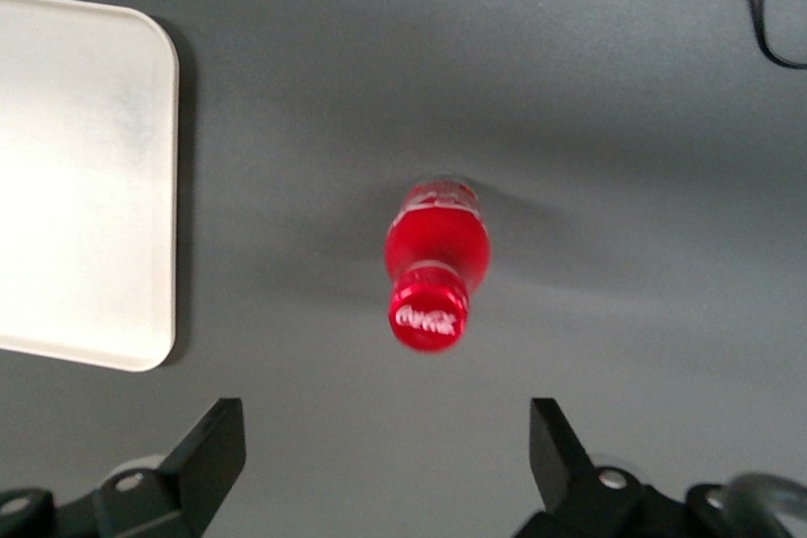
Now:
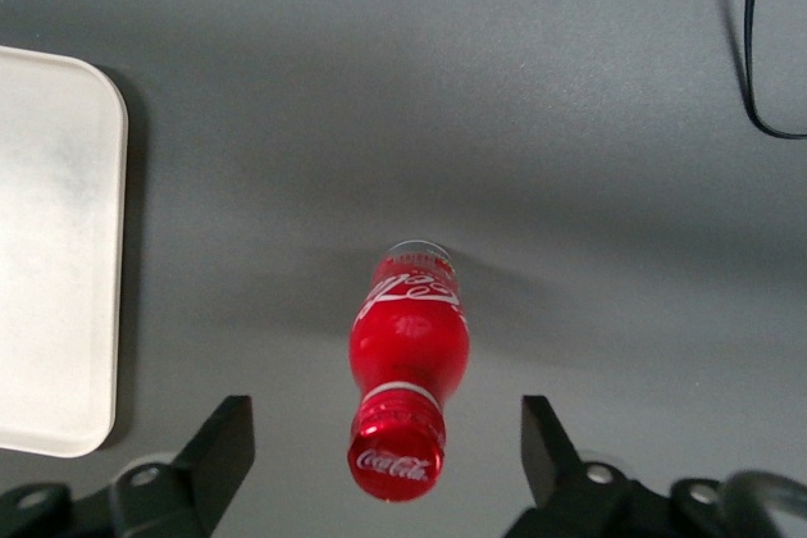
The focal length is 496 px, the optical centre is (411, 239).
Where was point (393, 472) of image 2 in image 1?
[426, 326]
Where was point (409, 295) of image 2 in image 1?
[436, 204]
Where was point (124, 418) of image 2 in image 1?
[185, 336]
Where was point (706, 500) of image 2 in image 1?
on the gripper
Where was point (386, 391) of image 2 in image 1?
[418, 268]
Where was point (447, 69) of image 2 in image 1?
[470, 10]
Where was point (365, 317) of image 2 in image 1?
[399, 223]
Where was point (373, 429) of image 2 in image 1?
[408, 293]
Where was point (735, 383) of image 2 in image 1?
[741, 305]
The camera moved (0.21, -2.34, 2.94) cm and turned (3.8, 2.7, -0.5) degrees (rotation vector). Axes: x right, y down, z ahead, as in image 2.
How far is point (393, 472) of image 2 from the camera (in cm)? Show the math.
Same point in image 1: (426, 326)
Lens distortion: small
Without the rotation = (426, 326) rotated by (-3.8, -2.7, 0.5) degrees = (402, 360)
Parallax in y = 360 - 472 = -112 px
Pixels from centre = 360 - 239 = 121 px
Depth = (focal length * move down - pixels from centre * move ahead) / parallax = (496 * (-2.34) - 121 * 2.94) / (-112) = (-1160.64 - 355.74) / (-112) = -1516.38 / (-112) = 13.5 cm
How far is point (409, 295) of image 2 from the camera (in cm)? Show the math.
Same point in image 1: (436, 204)
Lens distortion: small
Without the rotation = (436, 204) rotated by (-3.8, -2.7, 0.5) degrees = (413, 237)
Parallax in y = 237 - 295 = -58 px
Pixels from centre = 237 - 239 = -2 px
Depth = (focal length * move down - pixels from centre * move ahead) / parallax = (496 * (-2.34) - (-2) * 2.94) / (-58) = (-1160.64 - (-5.88)) / (-58) = -1154.76 / (-58) = 19.9 cm
